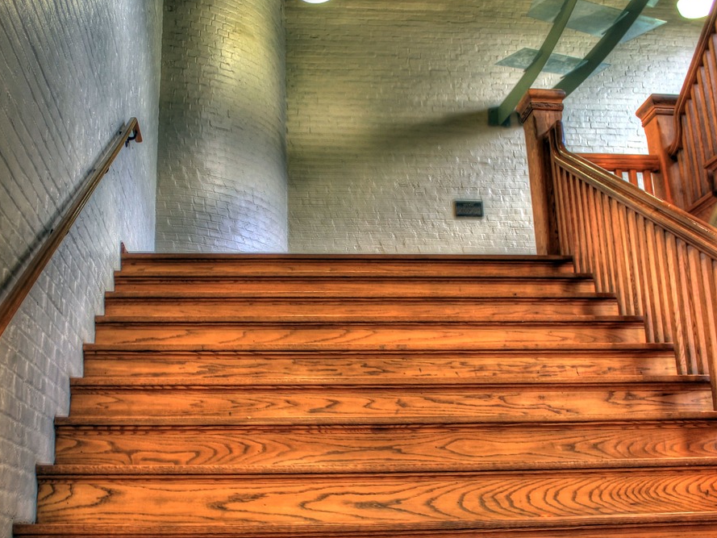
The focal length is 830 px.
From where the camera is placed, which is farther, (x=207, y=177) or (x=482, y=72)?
(x=482, y=72)

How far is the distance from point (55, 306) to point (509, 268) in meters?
1.95

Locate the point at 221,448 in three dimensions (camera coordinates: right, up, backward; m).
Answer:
(-0.36, -0.47, -2.17)

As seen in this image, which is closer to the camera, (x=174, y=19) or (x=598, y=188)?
(x=598, y=188)

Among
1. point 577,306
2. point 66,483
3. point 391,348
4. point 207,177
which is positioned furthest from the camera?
point 207,177

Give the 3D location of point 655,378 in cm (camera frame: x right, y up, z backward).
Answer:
(89, -33, -255)

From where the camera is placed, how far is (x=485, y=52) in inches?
272

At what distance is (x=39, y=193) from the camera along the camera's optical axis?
2.05 meters

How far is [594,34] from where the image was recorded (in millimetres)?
6581

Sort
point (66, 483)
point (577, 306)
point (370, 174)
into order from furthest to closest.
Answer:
point (370, 174), point (577, 306), point (66, 483)

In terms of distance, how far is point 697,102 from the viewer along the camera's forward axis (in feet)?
13.0

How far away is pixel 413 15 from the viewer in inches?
271

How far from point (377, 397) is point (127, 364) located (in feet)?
2.60

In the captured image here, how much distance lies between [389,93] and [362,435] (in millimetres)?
4810

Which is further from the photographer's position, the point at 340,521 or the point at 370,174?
the point at 370,174

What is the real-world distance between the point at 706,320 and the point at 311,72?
462 cm

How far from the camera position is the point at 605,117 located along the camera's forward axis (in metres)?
6.96

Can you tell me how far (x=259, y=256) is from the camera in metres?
3.45

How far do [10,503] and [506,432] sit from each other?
128 cm

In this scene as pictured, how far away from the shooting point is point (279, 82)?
6.14 meters

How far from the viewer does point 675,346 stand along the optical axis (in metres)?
2.75

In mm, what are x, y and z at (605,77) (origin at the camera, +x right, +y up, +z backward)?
(2026, 1580, -7044)

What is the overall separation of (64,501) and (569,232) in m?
2.41
